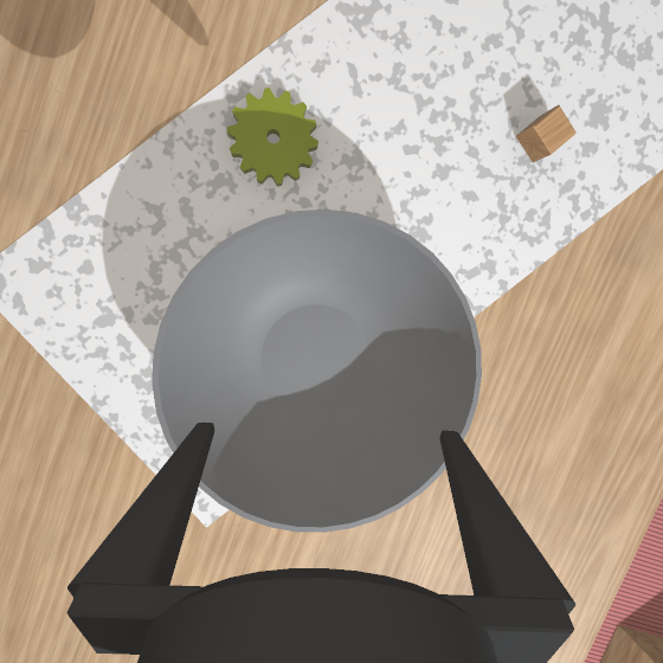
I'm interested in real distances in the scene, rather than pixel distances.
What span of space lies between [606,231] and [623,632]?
1.42m

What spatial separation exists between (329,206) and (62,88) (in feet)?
0.52

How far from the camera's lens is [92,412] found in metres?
0.25

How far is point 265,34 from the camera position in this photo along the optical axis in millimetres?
233

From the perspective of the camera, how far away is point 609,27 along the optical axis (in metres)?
0.26

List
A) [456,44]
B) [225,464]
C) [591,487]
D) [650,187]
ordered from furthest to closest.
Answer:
[591,487]
[650,187]
[456,44]
[225,464]

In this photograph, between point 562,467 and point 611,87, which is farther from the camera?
point 562,467

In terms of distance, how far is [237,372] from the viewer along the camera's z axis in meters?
0.25

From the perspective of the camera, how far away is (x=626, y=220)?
276 millimetres

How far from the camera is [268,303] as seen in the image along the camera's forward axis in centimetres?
24.8

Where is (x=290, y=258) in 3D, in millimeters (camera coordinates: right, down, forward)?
(-23, -41, 230)

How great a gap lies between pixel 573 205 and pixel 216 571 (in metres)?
0.34

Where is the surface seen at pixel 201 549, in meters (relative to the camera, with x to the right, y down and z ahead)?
(-0.085, 0.143, 0.271)

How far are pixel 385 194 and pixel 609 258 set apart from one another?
15.9 cm

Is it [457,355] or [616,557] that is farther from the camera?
[616,557]

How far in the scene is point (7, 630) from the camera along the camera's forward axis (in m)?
0.26

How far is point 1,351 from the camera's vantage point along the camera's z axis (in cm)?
23.9
